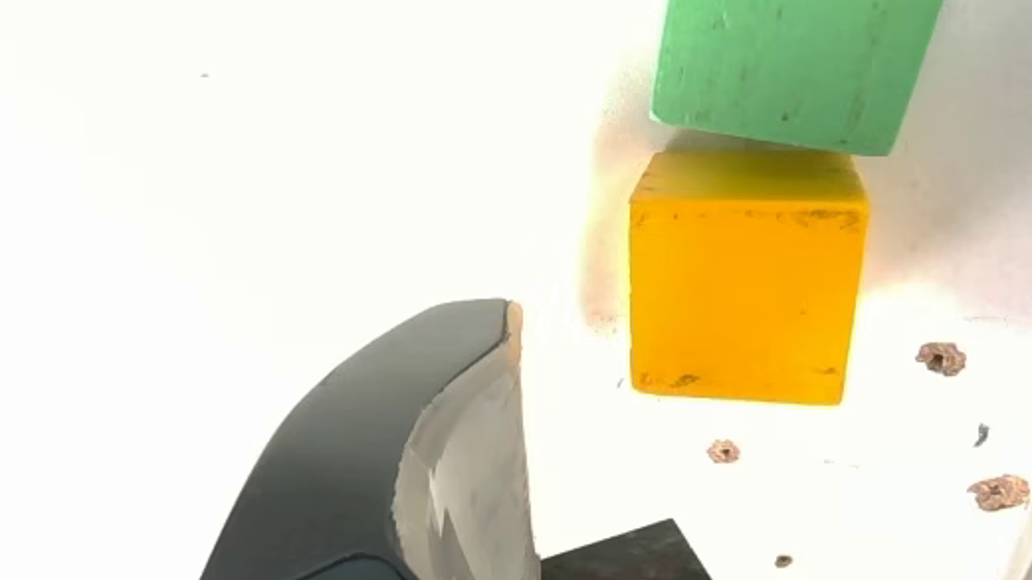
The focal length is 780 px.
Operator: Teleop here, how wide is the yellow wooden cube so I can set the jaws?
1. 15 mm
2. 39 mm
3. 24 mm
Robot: 2. 39 mm
